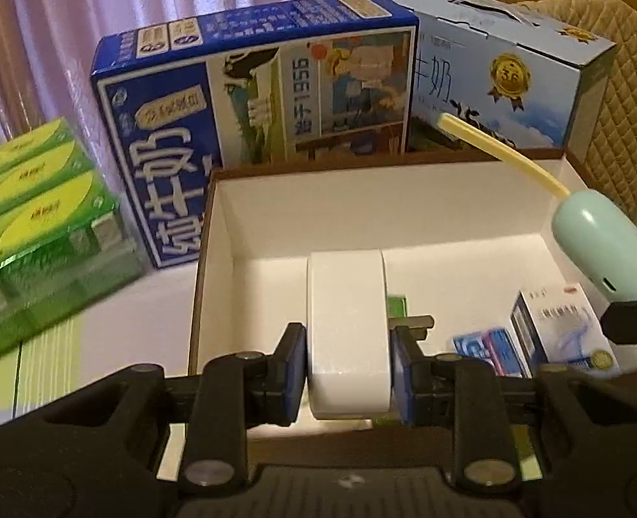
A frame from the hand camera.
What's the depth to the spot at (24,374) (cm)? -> Around 39.5cm
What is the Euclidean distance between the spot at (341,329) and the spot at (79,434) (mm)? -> Around 91mm
